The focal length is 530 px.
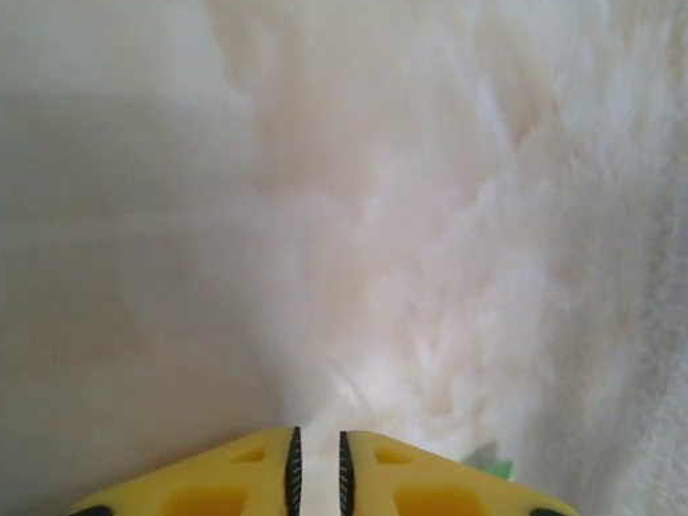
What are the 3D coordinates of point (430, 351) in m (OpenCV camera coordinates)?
(0.021, 0.023, 0.131)

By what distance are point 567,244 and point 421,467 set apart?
0.445 ft

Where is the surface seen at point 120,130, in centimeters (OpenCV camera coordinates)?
(-3.0, -1.7, 6.9)

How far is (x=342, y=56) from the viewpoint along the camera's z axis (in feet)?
0.32

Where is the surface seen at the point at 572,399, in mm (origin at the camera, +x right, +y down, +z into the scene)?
(91, 57, 212)

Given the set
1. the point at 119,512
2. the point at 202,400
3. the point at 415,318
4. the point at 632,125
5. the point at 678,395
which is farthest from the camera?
the point at 678,395

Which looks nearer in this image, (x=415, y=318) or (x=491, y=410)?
(x=415, y=318)

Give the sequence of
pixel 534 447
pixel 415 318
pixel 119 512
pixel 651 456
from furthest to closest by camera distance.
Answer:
pixel 651 456 > pixel 534 447 > pixel 415 318 > pixel 119 512

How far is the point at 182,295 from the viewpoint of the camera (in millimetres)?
79

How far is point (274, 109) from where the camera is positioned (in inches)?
3.43

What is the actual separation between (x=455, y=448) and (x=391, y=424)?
3.4 centimetres

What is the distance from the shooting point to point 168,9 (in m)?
0.07

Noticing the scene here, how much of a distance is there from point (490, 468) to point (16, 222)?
15.1 centimetres

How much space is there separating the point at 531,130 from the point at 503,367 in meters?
0.07

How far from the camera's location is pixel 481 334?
0.488ft

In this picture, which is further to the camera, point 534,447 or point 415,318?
point 534,447

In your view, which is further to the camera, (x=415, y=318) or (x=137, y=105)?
(x=415, y=318)

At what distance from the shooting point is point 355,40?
9.9 centimetres

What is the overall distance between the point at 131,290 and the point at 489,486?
56 mm

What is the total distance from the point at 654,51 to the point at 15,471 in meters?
0.27

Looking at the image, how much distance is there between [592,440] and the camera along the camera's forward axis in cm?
23.7

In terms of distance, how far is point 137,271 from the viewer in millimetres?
73

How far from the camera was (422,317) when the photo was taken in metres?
0.13
